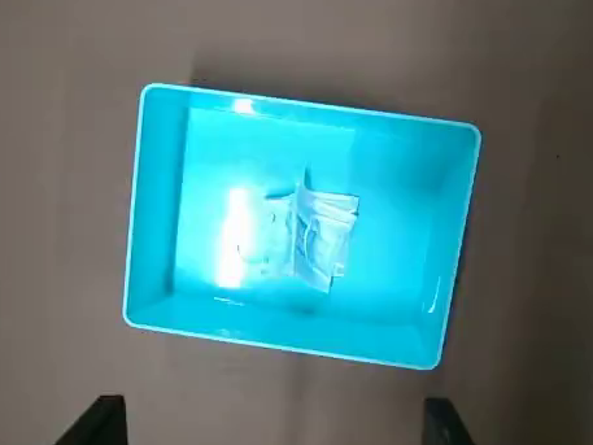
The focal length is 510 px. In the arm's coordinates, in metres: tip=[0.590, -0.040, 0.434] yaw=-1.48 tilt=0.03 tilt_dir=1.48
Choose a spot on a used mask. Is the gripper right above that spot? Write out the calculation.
Used mask: at (318, 235)
Spot straight below the gripper: (316, 241)
Gap right in the picture ≈ 0.003 m
Gap up in the picture ≈ 0.006 m
Picture right, in the arm's axes = (cos(yaw), sin(yaw)) = (cos(-1.48), sin(-1.48)) = (0.091, -0.996)
Picture up, in the arm's axes = (-sin(yaw), cos(yaw)) = (0.996, 0.091)
Move = gap right * picture right + gap up * picture up = 0.003 * (0.091, -0.996) + 0.006 * (0.996, 0.091) = (0.006, -0.002) m
Target = tip + move = (0.590, -0.040) + (0.006, -0.002) = (0.596, -0.042) m
Distance to move = sqrt(0.006^2 + (-0.002)^2) = 0.006 m
Lined up (within 0.02 m)? 0.006 < 0.02, so yes
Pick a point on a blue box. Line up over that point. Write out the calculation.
Blue box: at (300, 312)
Spot straight below the gripper: (316, 241)
Gap right in the picture ≈ -0.019 m
Gap up in the picture ≈ -0.086 m
Picture right, in the arm's axes = (cos(yaw), sin(yaw)) = (cos(-1.48), sin(-1.48)) = (0.091, -0.996)
Picture up, in the arm's axes = (-sin(yaw), cos(yaw)) = (0.996, 0.091)
Move = gap right * picture right + gap up * picture up = -0.019 * (0.091, -0.996) + (-0.086) * (0.996, 0.091) = (-0.087, 0.011) m
Target = tip + move = (0.590, -0.040) + (-0.087, 0.011) = (0.503, -0.029) m
Distance to move = sqrt((-0.087)^2 + 0.011^2) = 0.088 m
Lined up before moving (within 0.02 m)? 0.088 >= 0.02, so no
